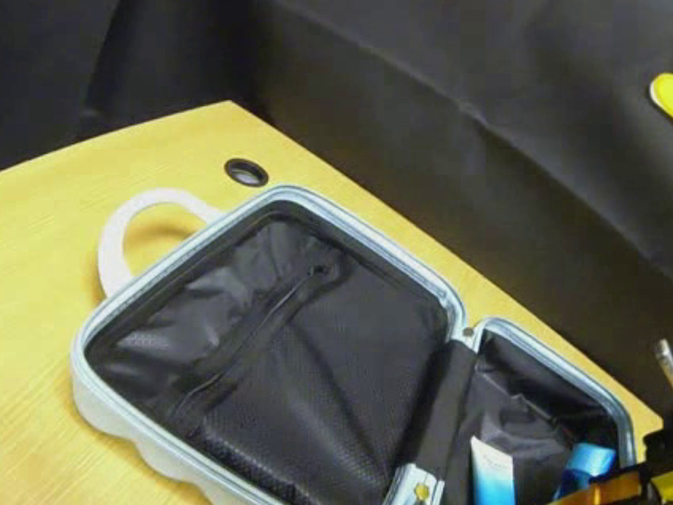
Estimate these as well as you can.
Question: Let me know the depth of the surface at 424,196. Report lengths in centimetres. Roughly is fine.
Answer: 65 cm

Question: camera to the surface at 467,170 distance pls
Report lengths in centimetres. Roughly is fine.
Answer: 60 cm

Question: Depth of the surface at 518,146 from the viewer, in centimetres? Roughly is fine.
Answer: 56 cm

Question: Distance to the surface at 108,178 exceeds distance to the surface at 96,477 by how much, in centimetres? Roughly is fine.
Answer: 19 cm

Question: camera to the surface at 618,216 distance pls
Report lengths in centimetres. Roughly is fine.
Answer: 54 cm

